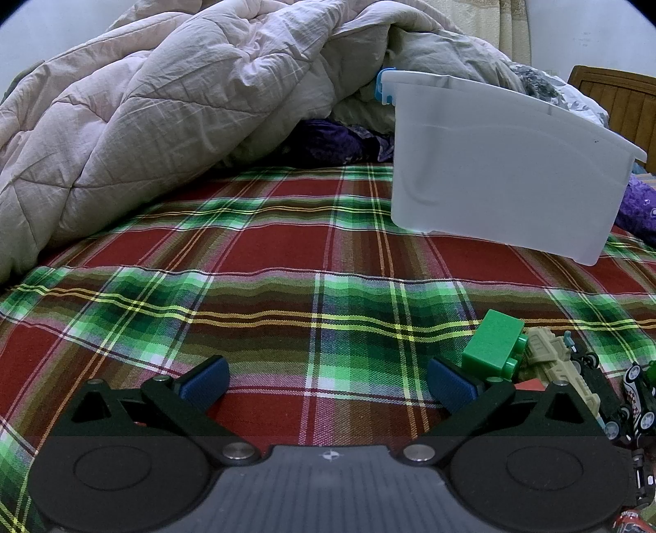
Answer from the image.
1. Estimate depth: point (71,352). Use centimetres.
13.7cm
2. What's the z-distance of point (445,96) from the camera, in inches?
7.2in
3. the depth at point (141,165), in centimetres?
29.4cm
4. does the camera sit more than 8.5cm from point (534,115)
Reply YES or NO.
YES
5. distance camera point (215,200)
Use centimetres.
35.1cm
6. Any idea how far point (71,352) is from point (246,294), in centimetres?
12.6cm
